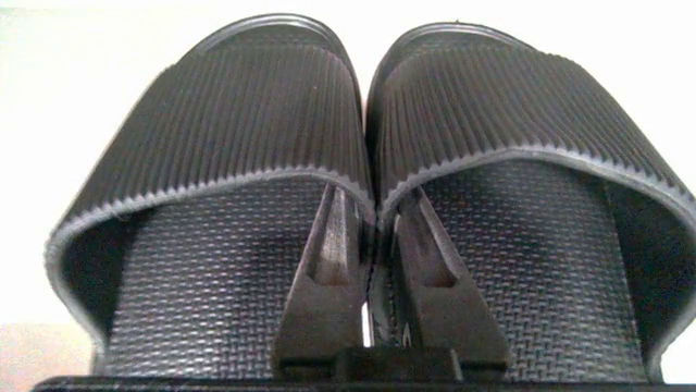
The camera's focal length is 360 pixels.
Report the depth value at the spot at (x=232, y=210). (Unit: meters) 0.145m
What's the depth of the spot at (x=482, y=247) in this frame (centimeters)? 13.7cm
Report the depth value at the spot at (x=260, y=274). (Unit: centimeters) 13.2cm
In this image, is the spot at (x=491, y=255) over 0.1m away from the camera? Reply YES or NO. YES
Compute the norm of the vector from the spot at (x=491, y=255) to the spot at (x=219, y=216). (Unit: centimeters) 10.8cm
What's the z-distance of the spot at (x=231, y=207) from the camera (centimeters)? 14.5cm
